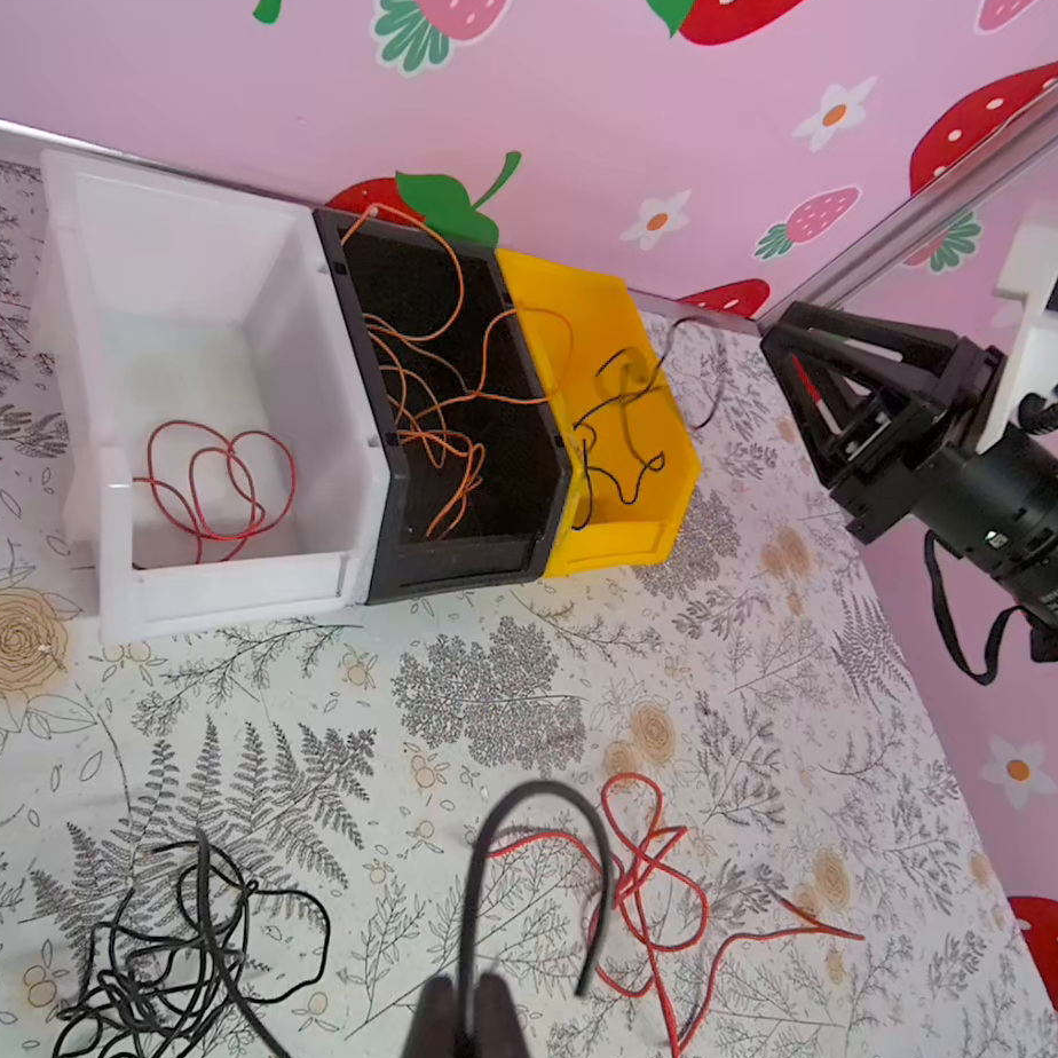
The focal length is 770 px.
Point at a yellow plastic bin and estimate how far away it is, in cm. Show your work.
Position in the image: (609, 534)
Edges: (585, 272), (629, 565)
Apparent size = √((629 - 585)² + (565 - 272)²) = 296 px
Real size ≈ 18.8 cm
Distance from the camera = focal length × real size / apparent size = 770 × 18.8 / 296 = 48.9 cm
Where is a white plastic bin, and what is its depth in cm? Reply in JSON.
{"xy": [190, 300], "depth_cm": 39.9}
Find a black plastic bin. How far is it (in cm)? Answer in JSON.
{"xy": [388, 271], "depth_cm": 42.7}
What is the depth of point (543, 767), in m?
0.44
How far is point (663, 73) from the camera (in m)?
0.52
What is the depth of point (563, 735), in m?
0.46
